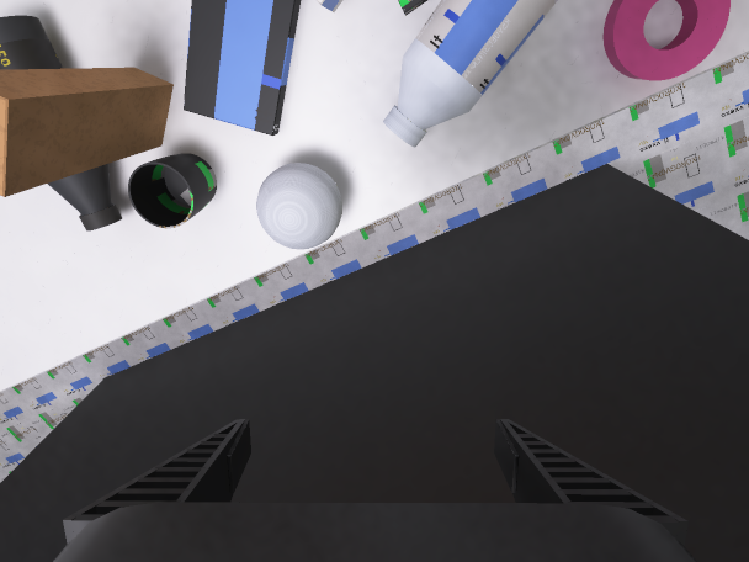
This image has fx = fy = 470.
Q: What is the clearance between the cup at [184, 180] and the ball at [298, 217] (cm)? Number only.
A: 4.5
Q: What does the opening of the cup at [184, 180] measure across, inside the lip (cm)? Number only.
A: 4.8
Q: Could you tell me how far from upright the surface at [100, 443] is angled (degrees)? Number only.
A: 0
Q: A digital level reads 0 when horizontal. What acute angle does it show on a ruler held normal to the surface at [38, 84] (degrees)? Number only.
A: 0
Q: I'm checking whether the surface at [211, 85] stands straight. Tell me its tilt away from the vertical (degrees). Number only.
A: 90
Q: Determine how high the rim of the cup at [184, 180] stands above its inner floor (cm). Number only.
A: 4.9
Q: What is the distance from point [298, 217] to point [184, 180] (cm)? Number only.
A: 9.2
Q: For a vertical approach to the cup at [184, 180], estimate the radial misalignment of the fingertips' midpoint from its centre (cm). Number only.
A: 18.2
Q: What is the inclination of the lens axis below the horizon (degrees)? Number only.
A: 65
